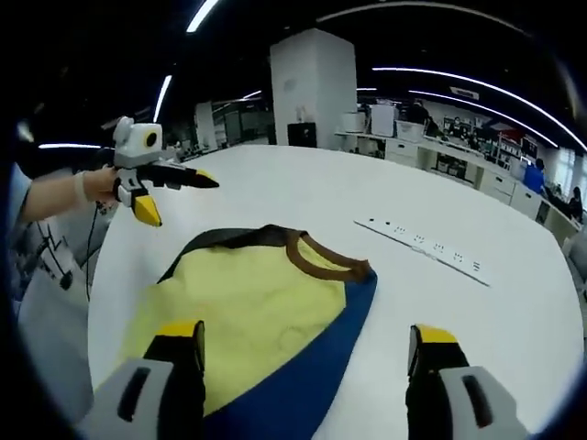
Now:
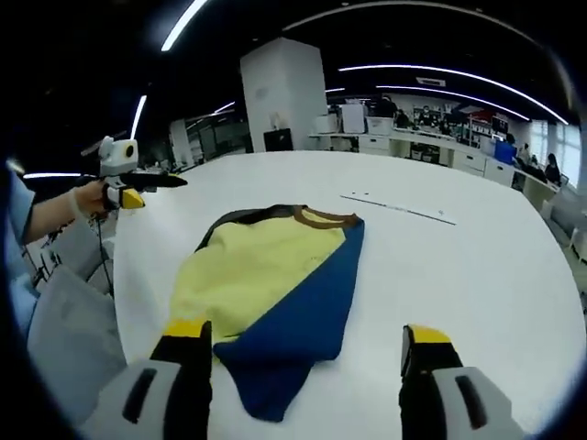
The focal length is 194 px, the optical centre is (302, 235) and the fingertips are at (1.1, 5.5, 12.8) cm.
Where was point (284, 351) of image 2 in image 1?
out of view
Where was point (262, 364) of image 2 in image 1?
out of view
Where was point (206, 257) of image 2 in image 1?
[166, 295]
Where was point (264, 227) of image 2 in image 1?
[245, 261]
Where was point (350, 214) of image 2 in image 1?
[361, 260]
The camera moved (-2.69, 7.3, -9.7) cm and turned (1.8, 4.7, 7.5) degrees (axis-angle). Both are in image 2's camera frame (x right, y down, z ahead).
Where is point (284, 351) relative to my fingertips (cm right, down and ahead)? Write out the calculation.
Same point in image 1: out of view, so can't triangulate
Depth by eye ~ 14.4 cm
Right of the camera ~ -1.5 cm
Down from the camera ~ 10.0 cm
From the fingertips = (right, down, depth) - fingertips = (-1.5, 10.0, 14.4) - (1.1, 5.5, 12.8) = (-2.6, 4.5, 1.6) cm
Would closing now pinch that exact spot? no
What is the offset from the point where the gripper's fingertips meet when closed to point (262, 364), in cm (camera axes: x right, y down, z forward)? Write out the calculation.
Same point in image 1: out of view, so can't triangulate
Depth by eye ~ 14.5 cm
Right of the camera ~ -3.6 cm
Down from the camera ~ 11.7 cm
From the fingertips = (right, down, depth) - fingertips = (-3.6, 11.7, 14.5) - (1.1, 5.5, 12.8) = (-4.7, 6.2, 1.7) cm
Would closing now pinch that exact spot? no
